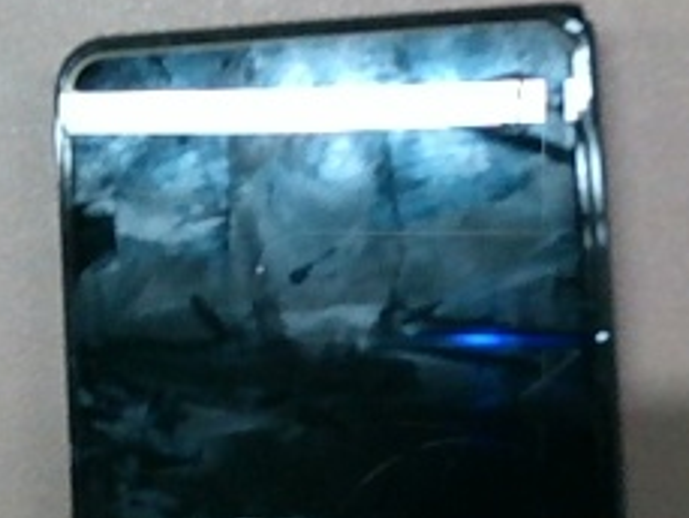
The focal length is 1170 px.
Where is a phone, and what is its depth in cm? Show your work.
Position in the image: (347, 501)
Endpoints: (72, 496), (619, 463)
Size in the image = √((619 - 72)² + (496 - 463)²) = 548 px
True size ≈ 7.1 cm
Depth = focal length · true size / size in the image = 1170 · 7.1 / 548 = 15.2 cm
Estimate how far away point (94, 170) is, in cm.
15.5
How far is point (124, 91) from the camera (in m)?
0.155
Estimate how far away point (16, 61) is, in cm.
16.5
